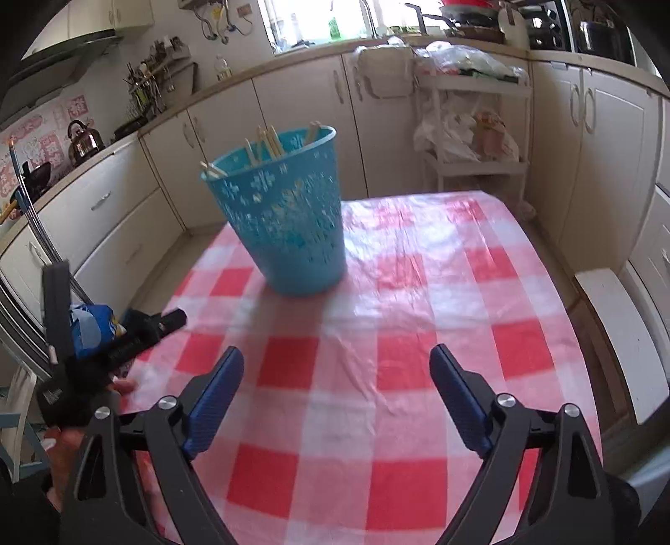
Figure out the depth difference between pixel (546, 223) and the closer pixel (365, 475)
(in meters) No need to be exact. 0.60 m
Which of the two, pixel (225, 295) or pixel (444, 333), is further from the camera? pixel (225, 295)
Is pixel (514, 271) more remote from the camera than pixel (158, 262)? no
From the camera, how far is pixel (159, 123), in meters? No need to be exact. 0.89 m
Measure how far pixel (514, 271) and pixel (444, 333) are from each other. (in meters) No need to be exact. 0.12 m
